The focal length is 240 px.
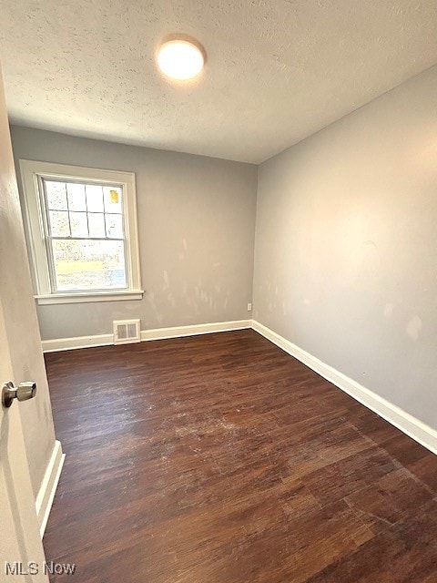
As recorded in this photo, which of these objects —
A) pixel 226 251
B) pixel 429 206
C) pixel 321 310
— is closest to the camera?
pixel 429 206

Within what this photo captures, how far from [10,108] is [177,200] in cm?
177

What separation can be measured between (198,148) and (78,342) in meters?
2.91

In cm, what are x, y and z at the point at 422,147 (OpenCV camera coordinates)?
(141, -100, 167)

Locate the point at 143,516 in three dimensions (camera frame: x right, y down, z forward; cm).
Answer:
(-38, 115, 123)

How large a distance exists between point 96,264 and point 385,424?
3.46 m

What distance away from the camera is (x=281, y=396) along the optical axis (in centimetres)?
222

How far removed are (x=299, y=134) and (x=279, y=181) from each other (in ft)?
2.03

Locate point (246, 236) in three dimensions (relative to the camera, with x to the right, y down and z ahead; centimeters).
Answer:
(43, -85, 371)

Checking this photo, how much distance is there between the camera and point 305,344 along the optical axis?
9.34 feet

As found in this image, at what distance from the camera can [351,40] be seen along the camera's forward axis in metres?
1.40

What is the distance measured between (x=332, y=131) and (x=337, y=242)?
106 cm

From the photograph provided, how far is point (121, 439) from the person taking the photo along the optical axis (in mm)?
1719

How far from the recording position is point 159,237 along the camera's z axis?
3.28 m

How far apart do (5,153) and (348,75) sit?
213 centimetres

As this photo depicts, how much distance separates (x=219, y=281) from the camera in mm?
3688

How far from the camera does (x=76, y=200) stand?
293 cm

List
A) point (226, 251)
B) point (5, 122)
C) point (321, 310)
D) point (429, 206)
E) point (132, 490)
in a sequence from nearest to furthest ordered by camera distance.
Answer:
point (5, 122)
point (132, 490)
point (429, 206)
point (321, 310)
point (226, 251)

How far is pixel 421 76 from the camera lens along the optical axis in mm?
1637

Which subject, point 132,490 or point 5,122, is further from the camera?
point 132,490

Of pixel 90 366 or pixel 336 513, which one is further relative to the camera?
pixel 90 366

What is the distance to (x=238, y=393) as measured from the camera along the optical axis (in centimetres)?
226

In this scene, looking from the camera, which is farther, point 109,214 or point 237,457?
point 109,214
